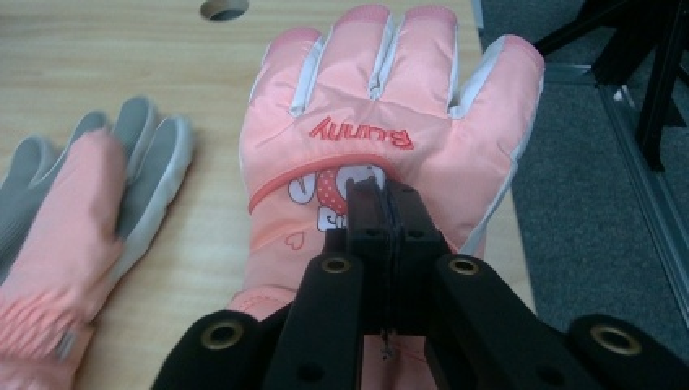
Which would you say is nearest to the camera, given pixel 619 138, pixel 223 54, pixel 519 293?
pixel 519 293

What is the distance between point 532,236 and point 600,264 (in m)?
0.16

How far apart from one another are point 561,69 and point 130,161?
131.7 centimetres

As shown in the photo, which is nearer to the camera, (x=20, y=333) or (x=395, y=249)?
(x=395, y=249)

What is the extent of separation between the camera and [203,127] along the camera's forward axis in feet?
0.90

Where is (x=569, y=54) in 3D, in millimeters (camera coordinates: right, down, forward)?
(762, -473, 1183)

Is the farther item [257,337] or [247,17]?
[247,17]

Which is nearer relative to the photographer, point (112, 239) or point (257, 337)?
point (257, 337)

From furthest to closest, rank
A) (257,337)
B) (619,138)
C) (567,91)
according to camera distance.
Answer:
(567,91) > (619,138) > (257,337)

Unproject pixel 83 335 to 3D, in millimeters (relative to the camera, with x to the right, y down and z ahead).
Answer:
(-131, 71, 177)

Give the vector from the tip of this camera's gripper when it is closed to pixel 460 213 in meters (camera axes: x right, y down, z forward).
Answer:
(0.031, 0.000, 0.007)

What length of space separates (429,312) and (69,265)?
0.18m

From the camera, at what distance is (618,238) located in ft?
2.84

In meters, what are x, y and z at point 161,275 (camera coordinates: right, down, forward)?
(-0.110, 0.049, 0.212)

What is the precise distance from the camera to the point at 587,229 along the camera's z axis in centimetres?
87.8

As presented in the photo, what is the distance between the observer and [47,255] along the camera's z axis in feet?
0.56

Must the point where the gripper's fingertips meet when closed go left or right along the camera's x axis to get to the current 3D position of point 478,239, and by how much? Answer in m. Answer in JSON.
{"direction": "right", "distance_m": 0.037}

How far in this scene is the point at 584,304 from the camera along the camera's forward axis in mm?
787

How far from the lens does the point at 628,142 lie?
3.268ft

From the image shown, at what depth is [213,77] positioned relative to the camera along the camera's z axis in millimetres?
304

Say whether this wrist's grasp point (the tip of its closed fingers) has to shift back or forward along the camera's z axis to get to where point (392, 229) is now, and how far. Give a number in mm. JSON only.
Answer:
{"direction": "back", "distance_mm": 29}

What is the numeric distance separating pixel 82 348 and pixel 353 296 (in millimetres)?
186

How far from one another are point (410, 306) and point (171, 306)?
172 millimetres

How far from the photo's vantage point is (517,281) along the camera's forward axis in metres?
0.20

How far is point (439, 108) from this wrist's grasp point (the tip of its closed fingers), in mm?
58

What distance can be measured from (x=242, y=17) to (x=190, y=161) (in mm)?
179

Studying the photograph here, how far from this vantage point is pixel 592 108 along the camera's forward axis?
1.08 m
